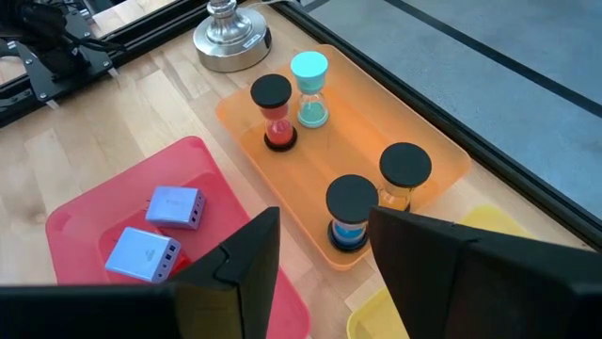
The orange tray at (433,141) has a depth from the camera of 15.8 inches.
Pixel (28,126) and pixel (561,76) differ in depth, and the closer of them is pixel (28,126).
The estimated depth of pixel (466,205) from the camera is 14.2 inches.
Seen from the camera, pixel (572,67) lies at a depth of 59.7 inches.
Comparing pixel (204,251) and pixel (581,41), the more distant object is pixel (581,41).
Pixel (70,179) sits 17.0 inches from the camera.
